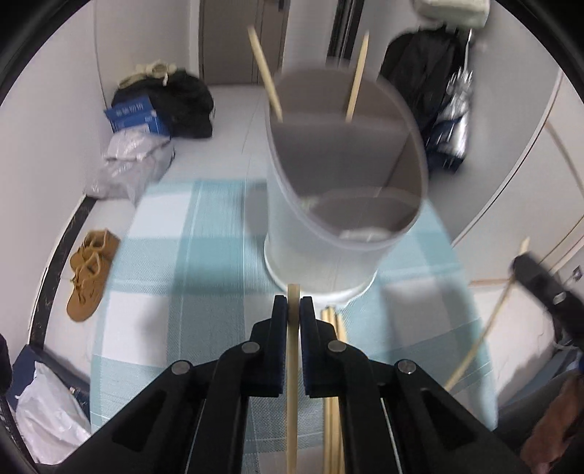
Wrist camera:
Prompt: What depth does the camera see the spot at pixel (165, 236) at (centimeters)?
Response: I'd estimate 25 cm.

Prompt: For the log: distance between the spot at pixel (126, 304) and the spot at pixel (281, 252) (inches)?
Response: 7 in or so.

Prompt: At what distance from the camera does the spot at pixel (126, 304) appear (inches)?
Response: The camera is 7 in from the spot at pixel (126, 304).

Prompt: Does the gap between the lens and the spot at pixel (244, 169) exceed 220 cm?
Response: no

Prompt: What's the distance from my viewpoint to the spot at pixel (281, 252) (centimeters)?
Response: Roughly 18 cm from the viewpoint.

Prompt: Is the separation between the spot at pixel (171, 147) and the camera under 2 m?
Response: yes

